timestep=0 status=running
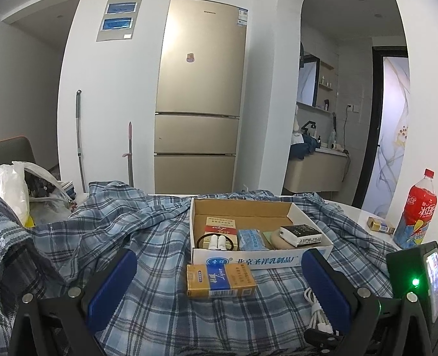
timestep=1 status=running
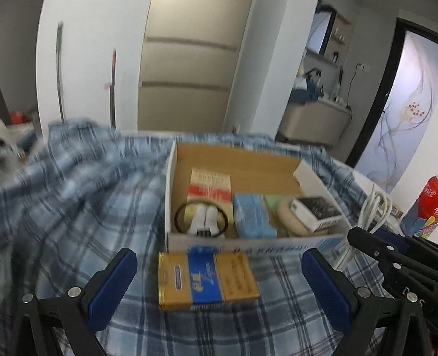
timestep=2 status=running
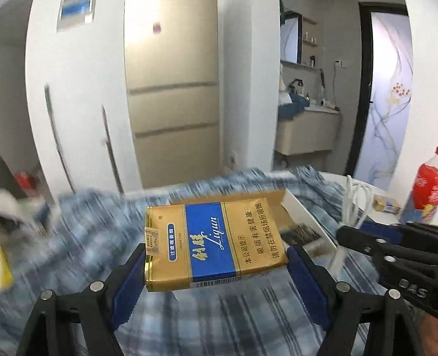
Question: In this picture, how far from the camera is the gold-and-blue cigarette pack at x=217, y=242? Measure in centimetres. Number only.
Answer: 11.3

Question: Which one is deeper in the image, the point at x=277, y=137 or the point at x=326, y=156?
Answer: point at x=326, y=156

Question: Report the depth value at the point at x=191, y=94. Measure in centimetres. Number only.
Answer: 102.7

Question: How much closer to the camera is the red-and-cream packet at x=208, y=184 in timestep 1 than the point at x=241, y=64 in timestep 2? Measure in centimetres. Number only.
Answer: 99.9

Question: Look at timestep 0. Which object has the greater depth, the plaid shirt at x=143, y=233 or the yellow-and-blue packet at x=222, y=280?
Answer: plaid shirt

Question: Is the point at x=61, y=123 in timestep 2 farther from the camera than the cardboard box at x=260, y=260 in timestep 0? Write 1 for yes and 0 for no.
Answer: 1

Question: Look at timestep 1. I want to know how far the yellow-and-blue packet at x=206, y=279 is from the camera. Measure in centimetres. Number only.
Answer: 15.4

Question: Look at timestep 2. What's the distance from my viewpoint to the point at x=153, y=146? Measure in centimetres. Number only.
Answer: 107.5

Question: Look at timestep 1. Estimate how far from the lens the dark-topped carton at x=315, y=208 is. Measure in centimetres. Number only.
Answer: 21.6

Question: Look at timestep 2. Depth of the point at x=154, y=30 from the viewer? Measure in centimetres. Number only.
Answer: 78.5

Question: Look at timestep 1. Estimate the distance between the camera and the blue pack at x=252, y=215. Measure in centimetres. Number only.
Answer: 22.3

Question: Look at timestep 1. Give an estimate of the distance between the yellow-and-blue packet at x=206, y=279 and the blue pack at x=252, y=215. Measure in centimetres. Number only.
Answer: 9.6

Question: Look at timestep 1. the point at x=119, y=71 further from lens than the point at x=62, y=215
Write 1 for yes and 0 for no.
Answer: 1

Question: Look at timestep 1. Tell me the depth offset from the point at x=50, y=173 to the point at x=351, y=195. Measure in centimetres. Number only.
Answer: 10.8

